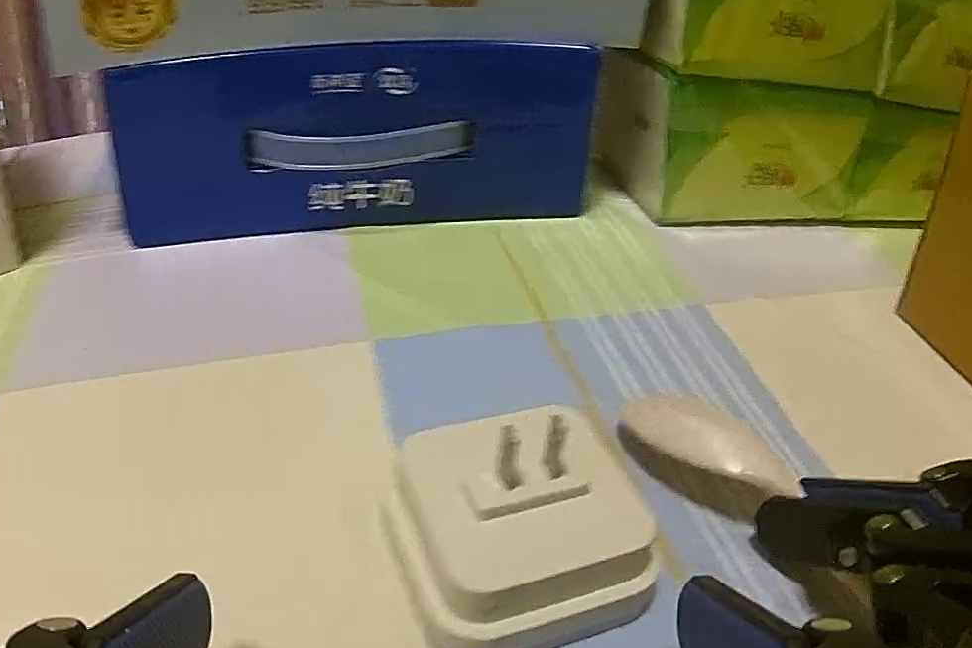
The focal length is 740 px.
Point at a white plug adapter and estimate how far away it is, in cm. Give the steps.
Location: (521, 537)
Endpoints: (401, 568), (635, 490)
Size in the image = √((635 - 401)² + (568 - 490)²) = 247 px
Real size ≈ 6.2 cm
Depth = focal length · real size / size in the image = 740 · 6.2 / 247 = 18.6 cm
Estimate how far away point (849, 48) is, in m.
0.312
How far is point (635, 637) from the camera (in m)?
0.182
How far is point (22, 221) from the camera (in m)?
0.341
